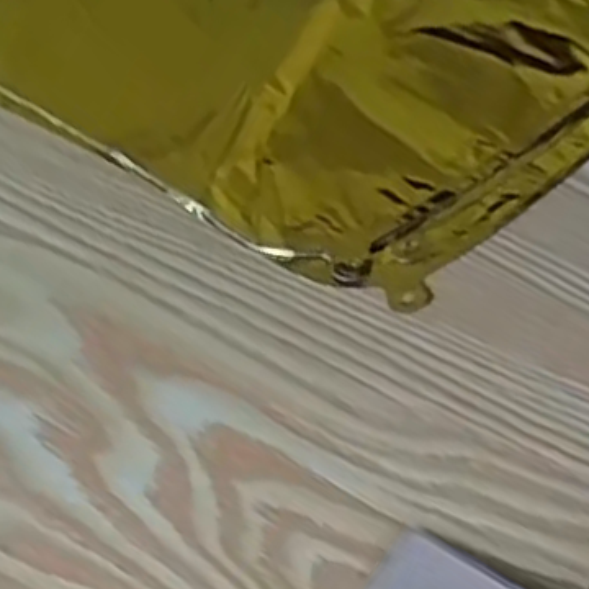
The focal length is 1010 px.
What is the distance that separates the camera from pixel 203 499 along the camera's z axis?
350mm

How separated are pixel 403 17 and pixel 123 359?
0.209 m

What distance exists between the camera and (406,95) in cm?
45.0

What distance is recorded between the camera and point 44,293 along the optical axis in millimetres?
394

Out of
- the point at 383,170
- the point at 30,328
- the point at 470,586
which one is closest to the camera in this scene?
the point at 470,586

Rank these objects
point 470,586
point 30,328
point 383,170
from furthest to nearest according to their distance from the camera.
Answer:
point 383,170
point 30,328
point 470,586

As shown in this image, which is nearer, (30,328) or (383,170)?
(30,328)

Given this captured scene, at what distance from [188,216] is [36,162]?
2.81 inches

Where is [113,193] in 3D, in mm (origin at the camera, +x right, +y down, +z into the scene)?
(-75, -41, 422)

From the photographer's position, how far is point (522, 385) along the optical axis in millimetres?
381

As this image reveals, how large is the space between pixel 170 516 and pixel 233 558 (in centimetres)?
2.7

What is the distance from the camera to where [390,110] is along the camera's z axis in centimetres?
44.6

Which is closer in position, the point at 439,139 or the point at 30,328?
the point at 30,328

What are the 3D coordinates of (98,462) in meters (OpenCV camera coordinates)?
(-0.070, 0.060, 0.356)

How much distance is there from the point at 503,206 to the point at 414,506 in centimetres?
13.9

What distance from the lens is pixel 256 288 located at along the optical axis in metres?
0.400

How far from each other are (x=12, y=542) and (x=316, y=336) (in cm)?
13.6

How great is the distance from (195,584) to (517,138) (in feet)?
0.773

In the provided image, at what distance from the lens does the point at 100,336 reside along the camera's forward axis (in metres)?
0.383

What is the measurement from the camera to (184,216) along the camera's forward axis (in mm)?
415

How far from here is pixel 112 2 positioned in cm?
47.8

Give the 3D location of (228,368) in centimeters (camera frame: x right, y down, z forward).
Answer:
(-2.5, 2.8, 37.9)
